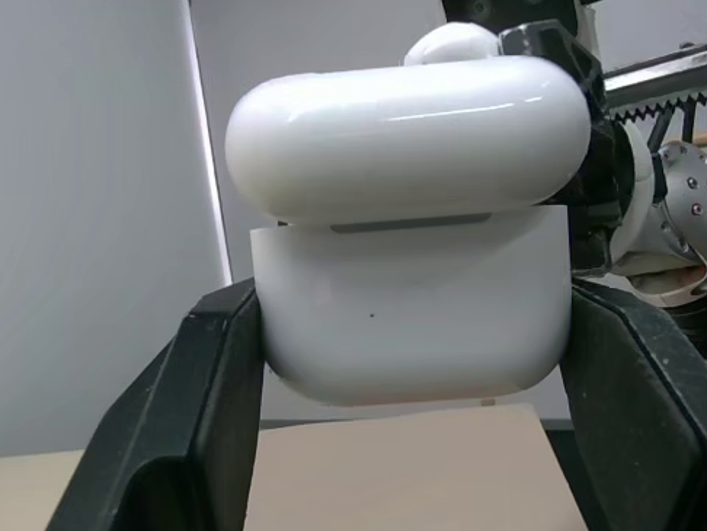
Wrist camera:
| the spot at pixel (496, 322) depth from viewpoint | 85 millimeters |
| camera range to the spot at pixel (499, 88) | 73 millimeters |
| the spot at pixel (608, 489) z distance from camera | 76 millimeters |
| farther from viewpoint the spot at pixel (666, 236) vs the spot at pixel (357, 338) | The spot at pixel (666, 236) |
